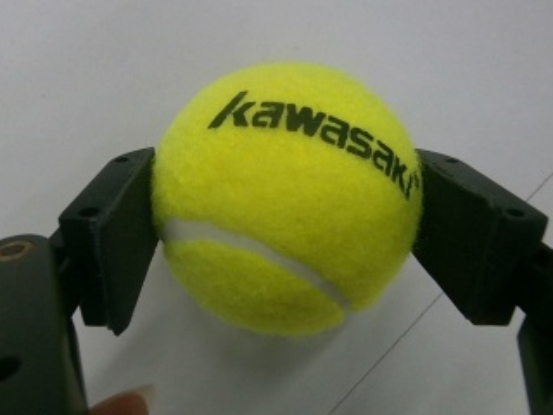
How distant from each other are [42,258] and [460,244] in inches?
3.44

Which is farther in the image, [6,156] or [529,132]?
[529,132]

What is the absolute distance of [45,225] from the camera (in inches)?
4.57

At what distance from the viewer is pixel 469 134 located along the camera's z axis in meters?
0.14

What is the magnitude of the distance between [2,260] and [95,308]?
20mm

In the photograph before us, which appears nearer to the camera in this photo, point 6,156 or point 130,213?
point 130,213

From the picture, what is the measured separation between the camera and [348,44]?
145 mm

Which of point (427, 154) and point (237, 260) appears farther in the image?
point (427, 154)

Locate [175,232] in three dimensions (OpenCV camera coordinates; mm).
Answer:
(-24, 6, 87)

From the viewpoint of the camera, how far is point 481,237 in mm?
79

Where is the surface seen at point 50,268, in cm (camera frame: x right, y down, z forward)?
(-4.1, 1.1, 6.6)

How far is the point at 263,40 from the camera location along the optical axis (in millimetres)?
141

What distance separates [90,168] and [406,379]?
0.404 feet

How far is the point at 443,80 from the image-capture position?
14.6cm

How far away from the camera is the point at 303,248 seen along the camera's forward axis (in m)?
0.08

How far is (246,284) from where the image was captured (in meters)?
0.08

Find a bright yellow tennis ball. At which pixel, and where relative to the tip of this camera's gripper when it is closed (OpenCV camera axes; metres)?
[284, 194], offset (0.002, 0.002, -0.032)

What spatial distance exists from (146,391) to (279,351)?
0.04 meters
